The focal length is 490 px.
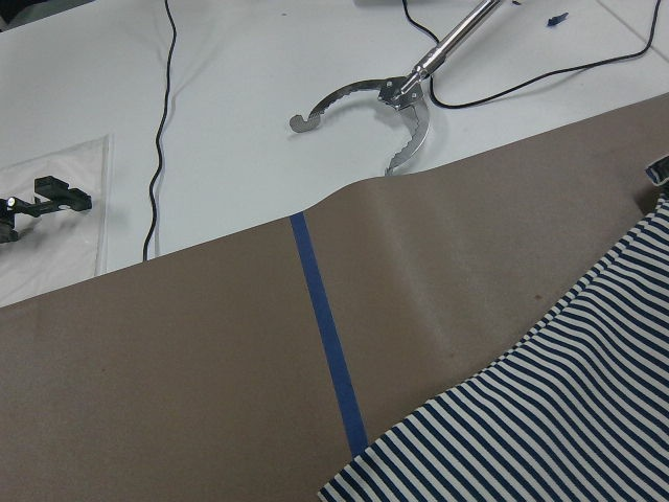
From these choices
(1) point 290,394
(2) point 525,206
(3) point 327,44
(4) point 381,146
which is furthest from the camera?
(3) point 327,44

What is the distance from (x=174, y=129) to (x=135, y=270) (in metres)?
0.30

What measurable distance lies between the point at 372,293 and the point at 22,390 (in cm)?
23.1

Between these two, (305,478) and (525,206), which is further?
(525,206)

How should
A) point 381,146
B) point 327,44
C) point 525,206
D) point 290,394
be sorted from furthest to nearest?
1. point 327,44
2. point 381,146
3. point 525,206
4. point 290,394

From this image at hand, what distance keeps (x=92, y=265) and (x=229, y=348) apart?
276 millimetres

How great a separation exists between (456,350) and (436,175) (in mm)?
130

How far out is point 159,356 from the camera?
303 mm

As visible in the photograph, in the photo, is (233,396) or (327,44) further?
(327,44)

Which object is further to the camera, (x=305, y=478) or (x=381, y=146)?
(x=381, y=146)

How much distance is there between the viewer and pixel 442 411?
0.24m

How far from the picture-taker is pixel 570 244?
293mm

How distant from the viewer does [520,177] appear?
0.33 m

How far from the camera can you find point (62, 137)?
627 millimetres

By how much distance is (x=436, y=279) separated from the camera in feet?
0.97

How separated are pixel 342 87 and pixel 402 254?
307 mm

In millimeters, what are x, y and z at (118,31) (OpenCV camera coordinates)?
(-335, -344, 752)

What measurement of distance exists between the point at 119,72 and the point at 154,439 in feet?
1.92

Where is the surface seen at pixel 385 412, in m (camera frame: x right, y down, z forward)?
(0.027, 0.084, 0.258)

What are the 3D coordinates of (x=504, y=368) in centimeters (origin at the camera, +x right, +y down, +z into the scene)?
(8.7, 5.9, 25.0)

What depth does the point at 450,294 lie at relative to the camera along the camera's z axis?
0.29 m

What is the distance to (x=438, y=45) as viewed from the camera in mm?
540

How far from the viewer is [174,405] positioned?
283 mm
